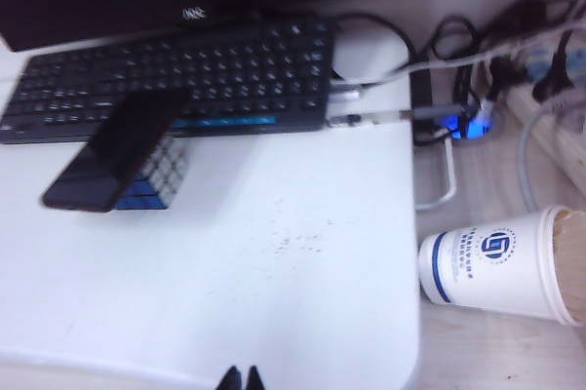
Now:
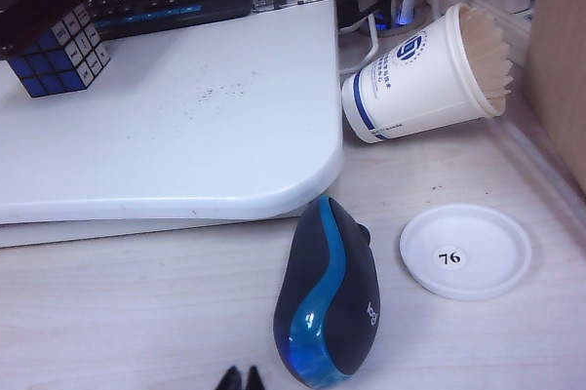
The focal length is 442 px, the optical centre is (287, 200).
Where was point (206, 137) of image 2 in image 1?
[284, 310]
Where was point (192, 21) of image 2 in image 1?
[267, 131]
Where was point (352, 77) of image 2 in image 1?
[431, 242]
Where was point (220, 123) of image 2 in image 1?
[297, 291]
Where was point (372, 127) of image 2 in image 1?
[449, 301]
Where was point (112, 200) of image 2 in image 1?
[197, 381]
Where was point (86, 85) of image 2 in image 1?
[166, 206]
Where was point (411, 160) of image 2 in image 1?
[486, 332]
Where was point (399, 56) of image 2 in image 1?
[484, 250]
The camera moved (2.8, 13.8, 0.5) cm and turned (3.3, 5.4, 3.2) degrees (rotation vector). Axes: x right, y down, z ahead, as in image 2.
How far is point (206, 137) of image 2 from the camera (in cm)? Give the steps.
Same point in image 1: (284, 310)
Lens distortion: small
Without the rotation = (284, 310) rotated by (-3.3, -5.4, -3.2) degrees = (249, 339)
Parallax in y = 339 − 137 = 202 px
Pixels from centre = 339 − 200 = 139 px
Depth = (focal length × move down − pixels from centre × move ahead) / parallax = (442 × 13.8 − 139 × 0.5) / 202 = (6099.6 − 69.5) / 202 = 6030.1 / 202 = 29.9 cm
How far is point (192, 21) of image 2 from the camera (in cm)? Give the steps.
Same point in image 1: (267, 131)
Lens distortion: small
Without the rotation = (267, 131) rotated by (-3.3, -5.4, -3.2) degrees = (222, 159)
Parallax in y = 159 − 21 = 138 px
Pixels from centre = 159 − 200 = -41 px
Depth = (focal length × move down − pixels from centre × move ahead) / parallax = (442 × 13.8 − (-41) × 0.5) / 138 = (6099.6 − (-20.5)) / 138 = 6120.1 / 138 = 44.3 cm
